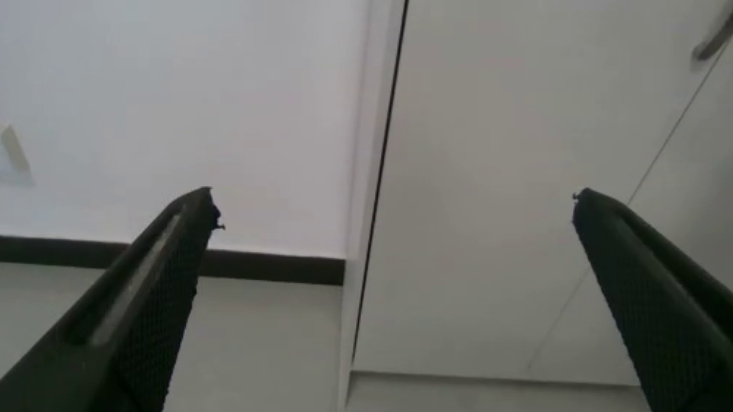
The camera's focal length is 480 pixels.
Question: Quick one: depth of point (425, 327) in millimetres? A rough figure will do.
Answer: Around 538 mm.

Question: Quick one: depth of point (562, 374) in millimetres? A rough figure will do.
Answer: Around 621 mm.

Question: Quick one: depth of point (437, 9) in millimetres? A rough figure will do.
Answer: Around 315 mm.

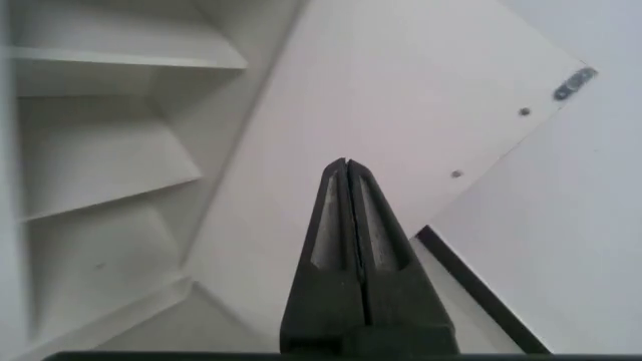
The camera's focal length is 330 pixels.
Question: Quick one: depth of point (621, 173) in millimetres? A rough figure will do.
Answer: Around 555 mm.

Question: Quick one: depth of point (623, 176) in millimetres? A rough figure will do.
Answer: Around 556 mm.

